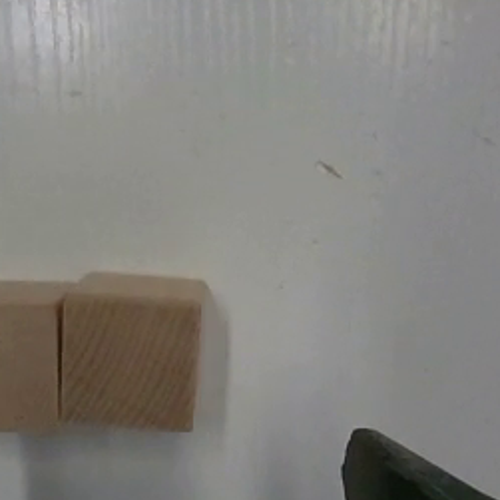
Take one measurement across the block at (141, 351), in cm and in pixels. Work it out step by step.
True span ≈ 3.0 cm
Opposite edges: (62, 344), (199, 356)
Span in the image = √((199 - 62)² + (356 - 344)²) = 138 px
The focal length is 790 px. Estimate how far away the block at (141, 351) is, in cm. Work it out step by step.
Depth = focal length × true span / span in the image = 790 × 3.0 / 138 = 17.2 cm
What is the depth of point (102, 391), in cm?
17.4
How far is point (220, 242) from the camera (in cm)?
19.2
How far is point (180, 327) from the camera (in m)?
0.168
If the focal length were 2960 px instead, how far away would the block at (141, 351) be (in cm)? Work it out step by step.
Depth = focal length × true span / span in the image = 2960 × 3.0 / 138 = 64.3 cm
